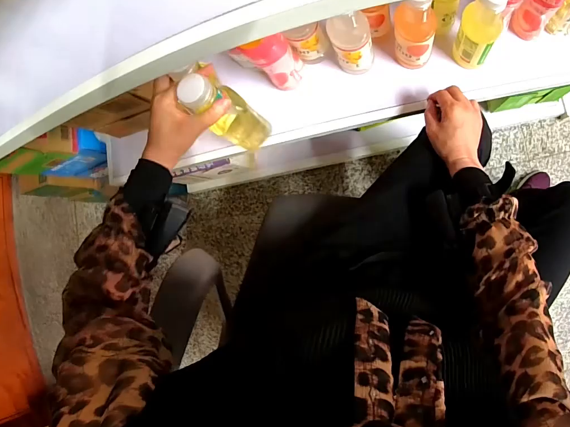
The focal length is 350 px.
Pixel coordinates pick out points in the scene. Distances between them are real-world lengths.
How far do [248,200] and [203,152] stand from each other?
46.0 centimetres

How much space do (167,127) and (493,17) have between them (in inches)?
17.91

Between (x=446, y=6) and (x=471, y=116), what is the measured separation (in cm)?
18.8

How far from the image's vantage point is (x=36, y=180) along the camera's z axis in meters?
0.838

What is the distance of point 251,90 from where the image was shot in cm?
57.7

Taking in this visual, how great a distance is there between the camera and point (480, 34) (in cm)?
38.9

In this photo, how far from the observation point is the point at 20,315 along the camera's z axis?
1.517m

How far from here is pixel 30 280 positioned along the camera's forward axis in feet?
5.005

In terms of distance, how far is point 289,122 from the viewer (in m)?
0.551

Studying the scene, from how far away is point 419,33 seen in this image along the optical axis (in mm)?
416

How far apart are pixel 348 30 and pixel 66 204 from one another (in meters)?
1.507

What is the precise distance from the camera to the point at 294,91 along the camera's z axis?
0.560 meters

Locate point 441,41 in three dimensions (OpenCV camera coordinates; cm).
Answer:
(28.0, -29.3, 50.7)

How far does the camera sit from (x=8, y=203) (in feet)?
4.820

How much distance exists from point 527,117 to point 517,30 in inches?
18.65

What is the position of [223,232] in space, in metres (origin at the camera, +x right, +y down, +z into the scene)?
(-0.200, 0.062, 1.111)

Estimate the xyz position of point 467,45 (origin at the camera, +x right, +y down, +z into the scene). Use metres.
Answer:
(0.283, -0.248, 0.428)
